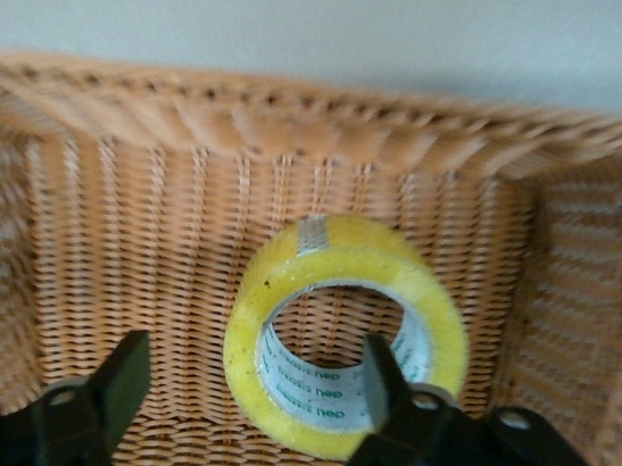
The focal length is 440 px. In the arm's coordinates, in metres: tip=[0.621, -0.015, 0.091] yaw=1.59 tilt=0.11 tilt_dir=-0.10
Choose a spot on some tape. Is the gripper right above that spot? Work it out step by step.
Tape: pixel (309, 406)
Where the gripper would land: (262, 322)
Error right in the picture ~ 0.021 m
Error up in the picture ~ -0.053 m
Picture right, in the arm's axes = (cos(yaw), sin(yaw)) = (cos(1.59), sin(1.59)) = (-0.019, 1.000)
Picture up, in the arm's axes = (-sin(yaw), cos(yaw)) = (-1.000, -0.019)
Move = error right * picture right + error up * picture up = 0.021 * (-0.019, 1.000) + (-0.053) * (-1.000, -0.019) = (0.053, 0.022) m
Target = tip + move = (0.621, -0.015) + (0.053, 0.022) = (0.674, 0.007) m
Distance to move = sqrt(0.053**2 + 0.022**2) = 0.057 m
Lined up (within 0.02 m)? 0.057 >= 0.02, so no
